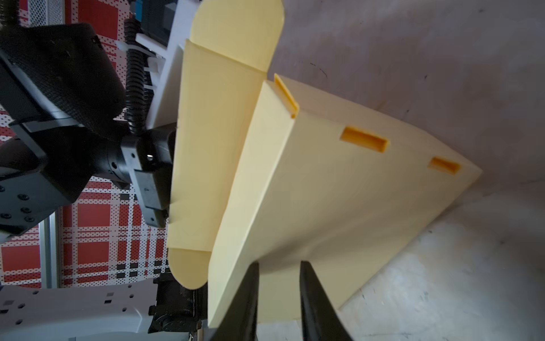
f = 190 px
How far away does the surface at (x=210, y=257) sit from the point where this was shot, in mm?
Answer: 152 mm
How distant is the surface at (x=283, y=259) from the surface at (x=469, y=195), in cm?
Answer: 10.2 cm
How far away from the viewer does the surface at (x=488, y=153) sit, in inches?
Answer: 3.7 in
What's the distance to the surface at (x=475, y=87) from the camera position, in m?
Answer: 0.101 m
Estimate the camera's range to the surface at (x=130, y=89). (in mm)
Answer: 121 mm
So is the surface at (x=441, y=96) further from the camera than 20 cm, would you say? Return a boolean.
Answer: false
